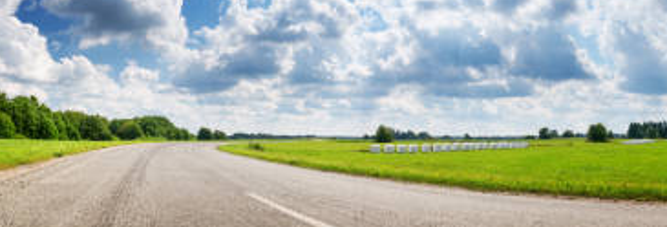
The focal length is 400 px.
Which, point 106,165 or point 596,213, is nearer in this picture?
point 596,213

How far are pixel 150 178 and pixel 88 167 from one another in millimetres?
5397

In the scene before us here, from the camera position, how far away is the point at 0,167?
1240 cm

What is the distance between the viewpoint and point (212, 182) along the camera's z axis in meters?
9.97

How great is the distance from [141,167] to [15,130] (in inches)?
2987

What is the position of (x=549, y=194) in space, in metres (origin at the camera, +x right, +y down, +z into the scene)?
(4.93, 1.97, 10.80)

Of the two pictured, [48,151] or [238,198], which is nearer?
[238,198]

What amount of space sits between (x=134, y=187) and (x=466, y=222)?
671cm

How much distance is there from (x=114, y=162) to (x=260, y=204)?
14.0 meters

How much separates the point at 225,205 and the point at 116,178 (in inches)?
227

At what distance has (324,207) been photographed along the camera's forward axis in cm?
642

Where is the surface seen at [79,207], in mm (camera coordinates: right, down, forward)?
(-4028, 1496, 5596)

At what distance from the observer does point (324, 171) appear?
687 inches

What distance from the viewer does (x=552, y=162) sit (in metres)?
28.0

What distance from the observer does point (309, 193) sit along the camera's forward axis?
843 centimetres

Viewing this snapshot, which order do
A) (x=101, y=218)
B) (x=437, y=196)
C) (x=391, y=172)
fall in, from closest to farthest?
(x=101, y=218) < (x=437, y=196) < (x=391, y=172)

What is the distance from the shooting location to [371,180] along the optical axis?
13.3m

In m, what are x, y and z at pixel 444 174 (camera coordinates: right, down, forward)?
(3.65, 2.17, 15.04)

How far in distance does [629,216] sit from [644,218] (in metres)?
0.18

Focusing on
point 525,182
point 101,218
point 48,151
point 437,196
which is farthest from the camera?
point 48,151

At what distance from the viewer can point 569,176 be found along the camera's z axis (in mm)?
16665

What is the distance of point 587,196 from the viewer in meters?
10.5

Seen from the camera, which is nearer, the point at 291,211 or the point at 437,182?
the point at 291,211
